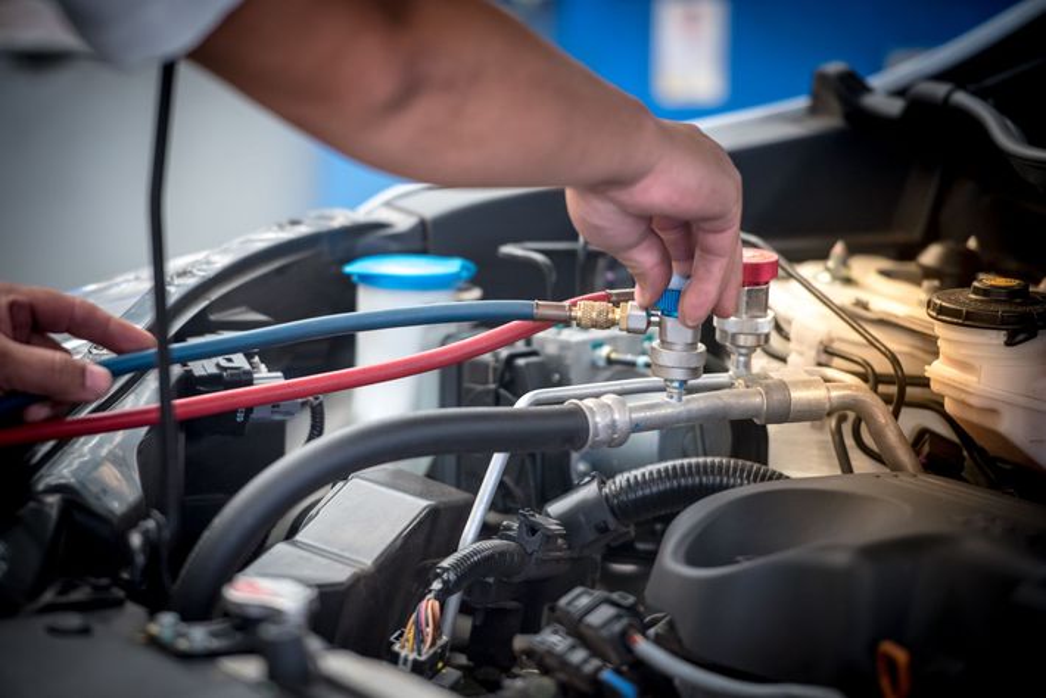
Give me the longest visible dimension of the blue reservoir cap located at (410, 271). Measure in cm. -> 10.0 cm
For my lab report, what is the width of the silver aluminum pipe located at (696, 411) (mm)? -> 24 mm
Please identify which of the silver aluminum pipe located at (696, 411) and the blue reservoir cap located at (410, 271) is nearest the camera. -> the silver aluminum pipe
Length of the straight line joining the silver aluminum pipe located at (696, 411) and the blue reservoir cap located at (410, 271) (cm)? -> 32.0 cm
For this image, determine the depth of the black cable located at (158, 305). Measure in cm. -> 80.6 cm
